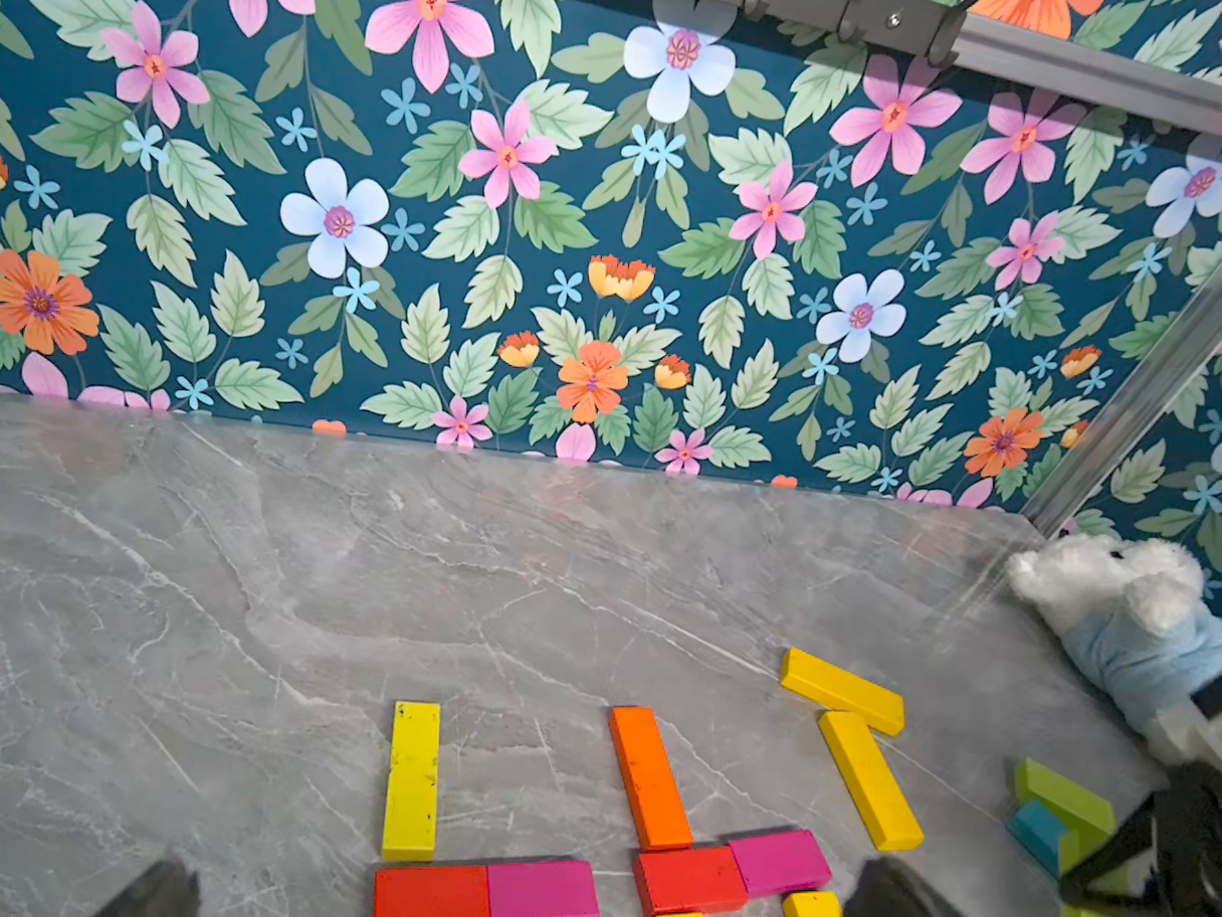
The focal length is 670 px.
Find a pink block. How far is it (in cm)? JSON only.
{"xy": [541, 893], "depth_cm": 36.8}
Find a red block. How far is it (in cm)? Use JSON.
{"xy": [433, 901], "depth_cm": 35.3}
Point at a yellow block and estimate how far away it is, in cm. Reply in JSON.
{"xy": [815, 914], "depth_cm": 39.1}
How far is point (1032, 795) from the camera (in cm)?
49.1
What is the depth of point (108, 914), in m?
0.072
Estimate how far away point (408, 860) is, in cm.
37.7
